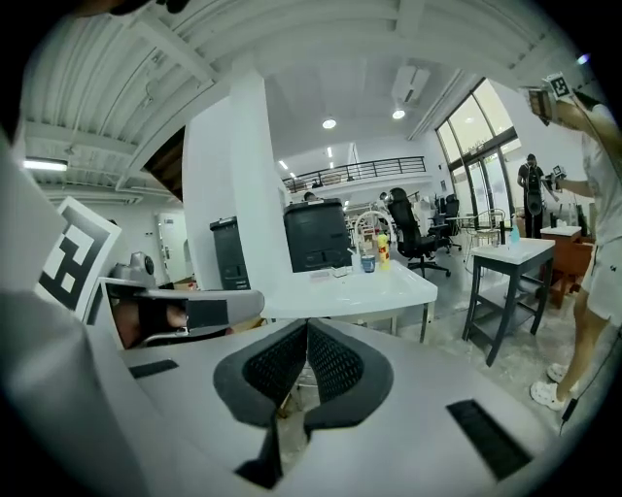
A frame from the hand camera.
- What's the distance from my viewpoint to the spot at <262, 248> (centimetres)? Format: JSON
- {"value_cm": 81.8}
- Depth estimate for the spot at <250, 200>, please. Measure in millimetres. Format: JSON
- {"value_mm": 800}
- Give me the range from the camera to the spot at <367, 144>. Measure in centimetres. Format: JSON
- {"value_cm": 545.8}
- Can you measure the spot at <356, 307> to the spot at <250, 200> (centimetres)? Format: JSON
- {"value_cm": 77.0}
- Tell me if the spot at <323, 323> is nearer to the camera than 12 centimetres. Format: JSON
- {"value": true}
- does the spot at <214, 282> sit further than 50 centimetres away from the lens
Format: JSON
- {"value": true}
